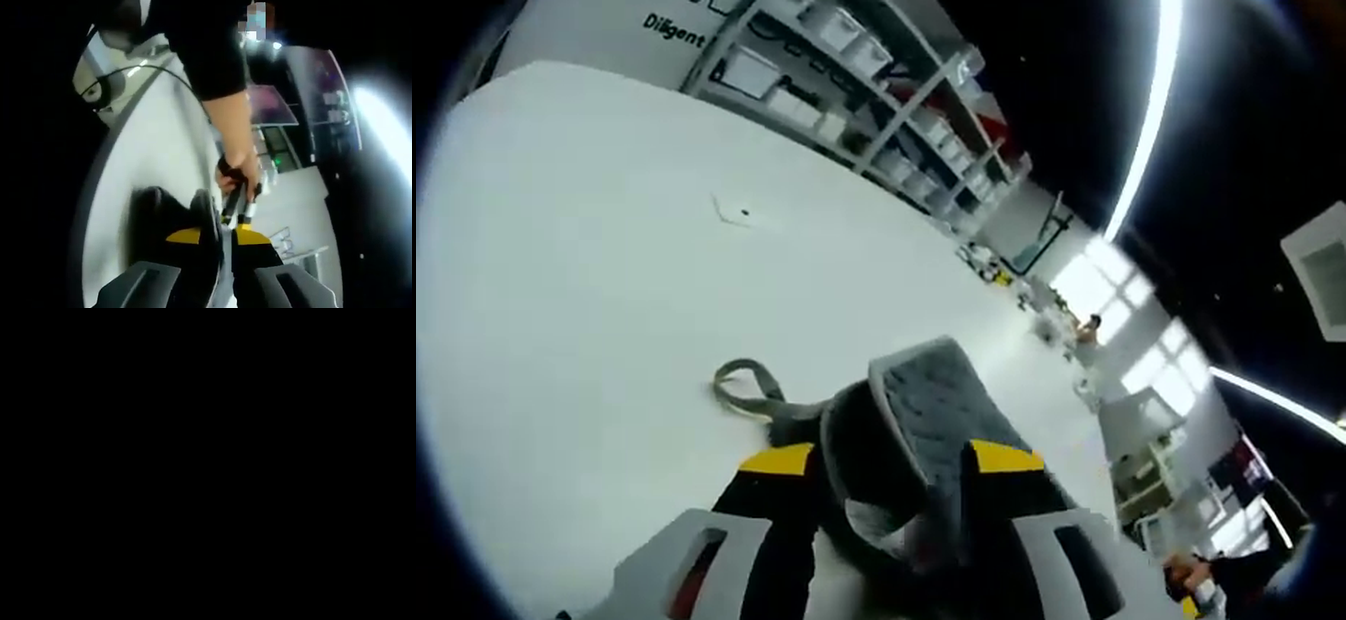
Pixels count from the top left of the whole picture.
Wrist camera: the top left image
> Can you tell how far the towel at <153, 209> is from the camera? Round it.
The towel at <153, 209> sits about 11 centimetres away.
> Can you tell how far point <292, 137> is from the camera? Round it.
Point <292, 137> sits about 377 centimetres away.
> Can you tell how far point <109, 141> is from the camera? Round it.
Point <109, 141> sits about 11 centimetres away.
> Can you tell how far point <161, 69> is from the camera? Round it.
Point <161, 69> sits about 22 centimetres away.
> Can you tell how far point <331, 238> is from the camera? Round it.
Point <331, 238> sits about 178 centimetres away.
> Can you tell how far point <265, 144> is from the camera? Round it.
Point <265, 144> sits about 413 centimetres away.
